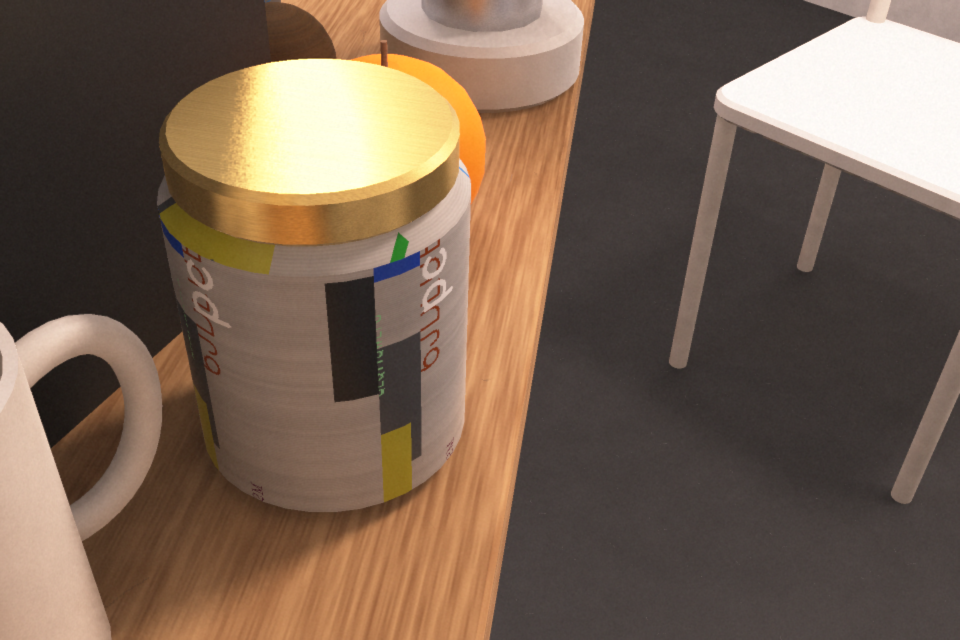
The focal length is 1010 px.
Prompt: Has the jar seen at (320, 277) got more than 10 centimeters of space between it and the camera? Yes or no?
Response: Yes

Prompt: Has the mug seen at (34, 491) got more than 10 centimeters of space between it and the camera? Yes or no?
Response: Yes

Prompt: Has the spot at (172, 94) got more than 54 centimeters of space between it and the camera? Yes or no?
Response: No

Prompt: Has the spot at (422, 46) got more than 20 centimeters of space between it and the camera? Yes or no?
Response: Yes

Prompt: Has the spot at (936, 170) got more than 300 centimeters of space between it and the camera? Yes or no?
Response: No

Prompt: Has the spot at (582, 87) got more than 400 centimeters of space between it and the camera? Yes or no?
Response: No

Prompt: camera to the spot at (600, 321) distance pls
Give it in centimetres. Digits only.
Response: 167.1

